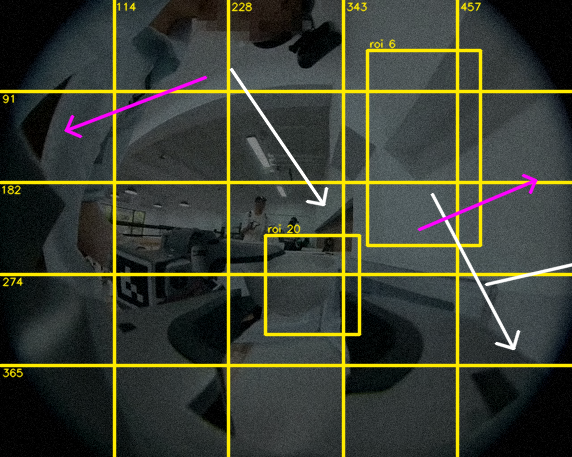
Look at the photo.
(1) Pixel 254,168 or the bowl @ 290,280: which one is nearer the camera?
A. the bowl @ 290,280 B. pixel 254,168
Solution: A
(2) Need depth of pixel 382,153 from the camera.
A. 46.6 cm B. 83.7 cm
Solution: A
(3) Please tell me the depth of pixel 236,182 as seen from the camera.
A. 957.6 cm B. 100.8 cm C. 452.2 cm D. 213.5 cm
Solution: C
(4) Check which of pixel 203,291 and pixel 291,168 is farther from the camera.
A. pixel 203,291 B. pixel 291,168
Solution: B
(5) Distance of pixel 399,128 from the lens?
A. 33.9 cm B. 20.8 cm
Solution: A
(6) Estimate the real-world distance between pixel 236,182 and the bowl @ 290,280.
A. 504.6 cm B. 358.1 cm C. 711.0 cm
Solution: A
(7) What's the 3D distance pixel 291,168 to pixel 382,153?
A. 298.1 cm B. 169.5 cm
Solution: A
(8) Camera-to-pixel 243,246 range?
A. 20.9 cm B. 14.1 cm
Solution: B
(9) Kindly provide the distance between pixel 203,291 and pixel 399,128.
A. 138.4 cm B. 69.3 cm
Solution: B
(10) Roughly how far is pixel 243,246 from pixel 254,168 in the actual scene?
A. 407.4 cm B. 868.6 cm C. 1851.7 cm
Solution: A
